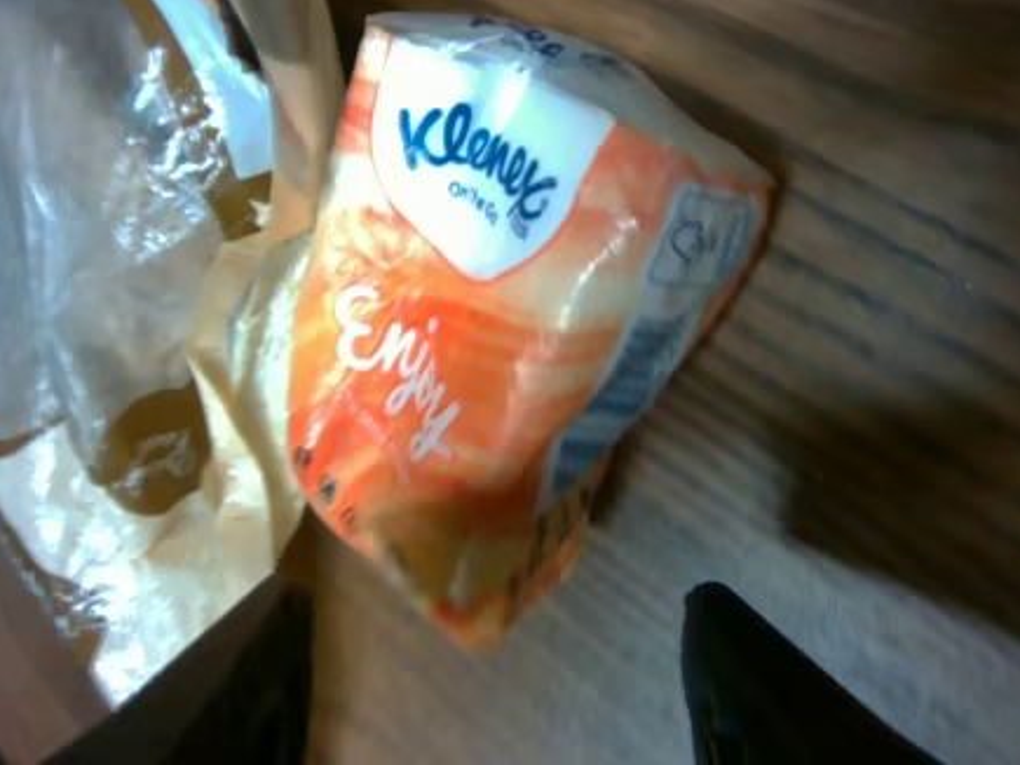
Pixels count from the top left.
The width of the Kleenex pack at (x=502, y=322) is 2.1 inches.
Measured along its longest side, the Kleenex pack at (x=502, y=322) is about 3.0 inches.
